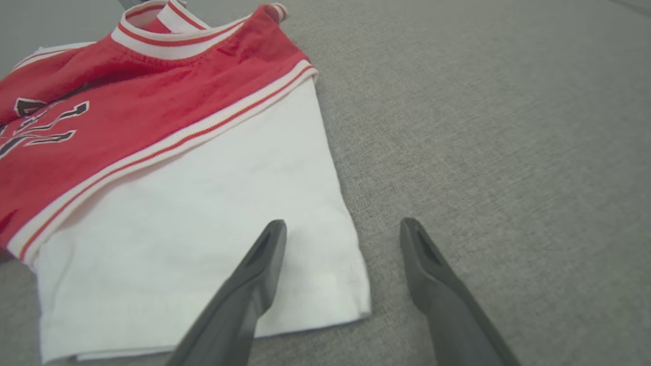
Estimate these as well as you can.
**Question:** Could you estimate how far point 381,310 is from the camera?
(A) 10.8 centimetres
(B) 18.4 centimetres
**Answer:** A

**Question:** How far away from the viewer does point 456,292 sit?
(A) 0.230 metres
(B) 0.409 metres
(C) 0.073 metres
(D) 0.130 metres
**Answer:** C

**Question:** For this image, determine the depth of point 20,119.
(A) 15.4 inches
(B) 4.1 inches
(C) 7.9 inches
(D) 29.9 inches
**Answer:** C

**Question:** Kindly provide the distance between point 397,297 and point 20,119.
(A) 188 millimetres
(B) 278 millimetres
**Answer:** B

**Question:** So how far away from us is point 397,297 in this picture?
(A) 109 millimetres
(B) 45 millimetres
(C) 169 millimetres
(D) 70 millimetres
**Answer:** A

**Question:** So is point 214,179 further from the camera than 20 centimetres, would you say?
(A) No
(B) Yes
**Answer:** A

